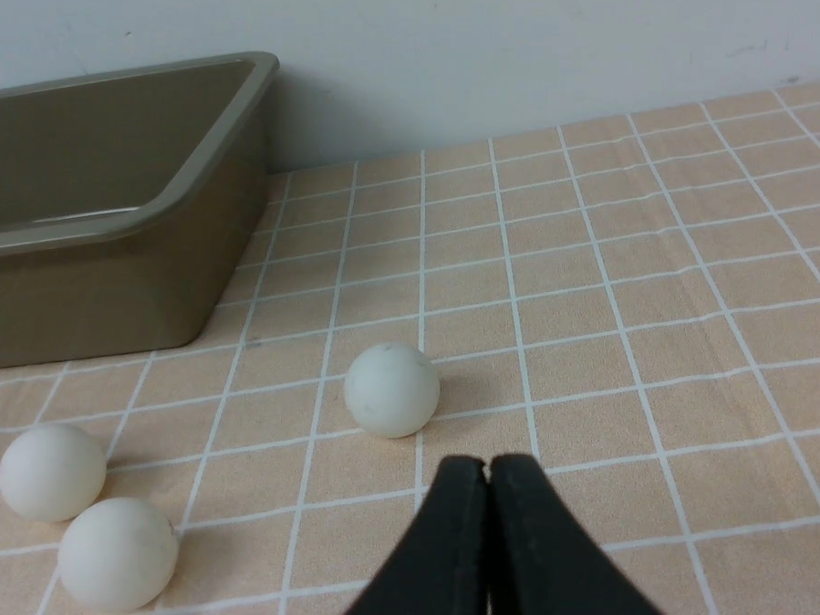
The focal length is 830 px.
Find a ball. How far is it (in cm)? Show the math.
Location: (391, 379)
Opposite edges: (344, 390), (439, 390)
Size in the image = 439 - 344 = 95 px
Actual size ≈ 3.9 cm
Depth = focal length · actual size / size in the image = 830 · 3.9 / 95 = 34.1 cm
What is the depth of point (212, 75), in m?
0.54
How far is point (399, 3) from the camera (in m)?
0.54
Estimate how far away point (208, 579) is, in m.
0.31
